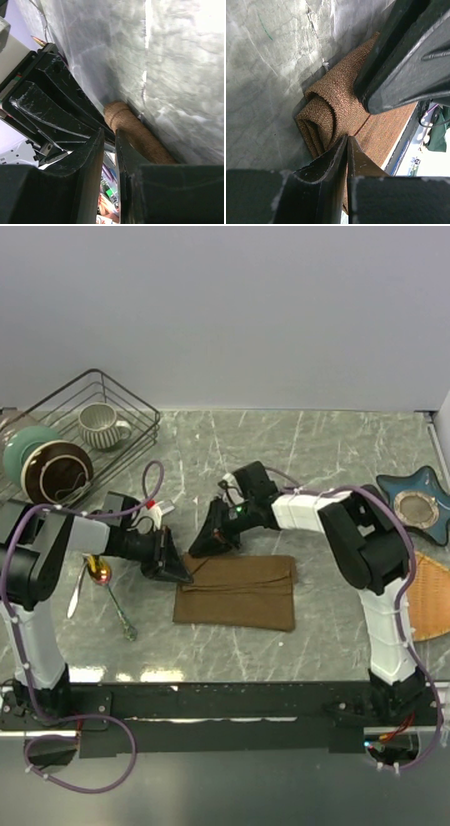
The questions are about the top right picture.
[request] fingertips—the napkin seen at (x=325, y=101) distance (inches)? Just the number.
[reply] 2.2
